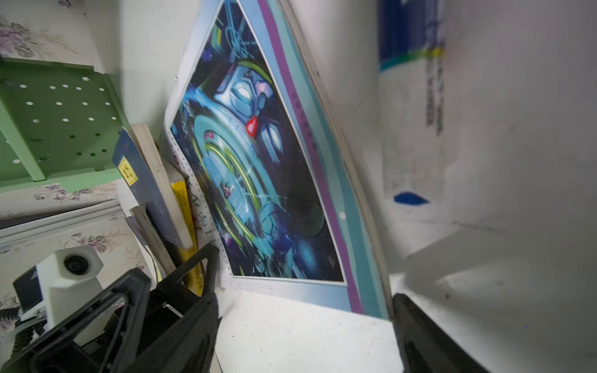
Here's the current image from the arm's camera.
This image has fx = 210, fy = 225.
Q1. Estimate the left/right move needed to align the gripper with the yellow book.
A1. The lateral shift required before the jaws line up with the yellow book is 14.1 centimetres to the left.

